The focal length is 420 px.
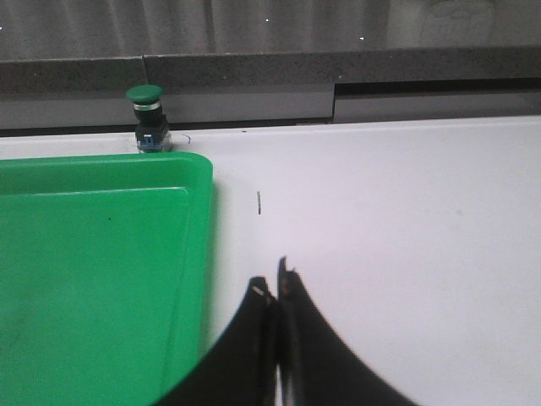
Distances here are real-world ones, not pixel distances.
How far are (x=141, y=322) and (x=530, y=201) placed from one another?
0.359 m

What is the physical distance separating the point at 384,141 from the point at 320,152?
8.3 centimetres

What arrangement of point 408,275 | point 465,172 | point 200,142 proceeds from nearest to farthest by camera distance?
point 408,275, point 465,172, point 200,142

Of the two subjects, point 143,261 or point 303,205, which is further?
point 303,205

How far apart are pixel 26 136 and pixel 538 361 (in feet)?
1.901

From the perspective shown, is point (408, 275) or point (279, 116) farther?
point (279, 116)

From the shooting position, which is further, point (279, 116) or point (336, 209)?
point (279, 116)

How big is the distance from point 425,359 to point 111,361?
0.193 meters

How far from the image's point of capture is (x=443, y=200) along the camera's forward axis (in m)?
0.398

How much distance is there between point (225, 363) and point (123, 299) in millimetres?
249

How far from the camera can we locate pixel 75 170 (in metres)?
0.407

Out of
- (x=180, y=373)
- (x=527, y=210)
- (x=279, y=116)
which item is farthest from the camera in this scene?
(x=279, y=116)

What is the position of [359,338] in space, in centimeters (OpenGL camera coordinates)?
(6.0, -9.5, -27.3)

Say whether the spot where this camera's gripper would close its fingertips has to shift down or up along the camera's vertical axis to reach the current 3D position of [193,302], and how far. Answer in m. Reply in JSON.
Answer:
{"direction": "down", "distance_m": 0.037}

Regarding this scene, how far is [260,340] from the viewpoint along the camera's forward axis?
3.18 inches

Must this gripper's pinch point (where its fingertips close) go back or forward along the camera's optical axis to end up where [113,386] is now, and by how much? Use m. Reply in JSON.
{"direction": "forward", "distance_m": 0.128}

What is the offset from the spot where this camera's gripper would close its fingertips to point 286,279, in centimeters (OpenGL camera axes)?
(0.2, 1.0, 1.0)

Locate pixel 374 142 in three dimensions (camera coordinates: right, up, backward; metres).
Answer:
(0.127, 0.061, -0.501)

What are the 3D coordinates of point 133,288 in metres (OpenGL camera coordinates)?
(-0.099, -0.070, -0.307)

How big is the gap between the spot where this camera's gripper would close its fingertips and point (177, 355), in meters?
0.143

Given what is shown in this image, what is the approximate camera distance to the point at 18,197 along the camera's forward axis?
0.409 metres

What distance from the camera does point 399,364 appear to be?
0.842ft

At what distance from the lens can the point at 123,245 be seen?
34.6cm

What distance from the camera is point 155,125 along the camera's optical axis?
454 millimetres

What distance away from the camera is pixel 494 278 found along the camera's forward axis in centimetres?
31.4

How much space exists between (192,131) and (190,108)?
1.13 inches

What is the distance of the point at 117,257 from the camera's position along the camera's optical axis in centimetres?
33.4
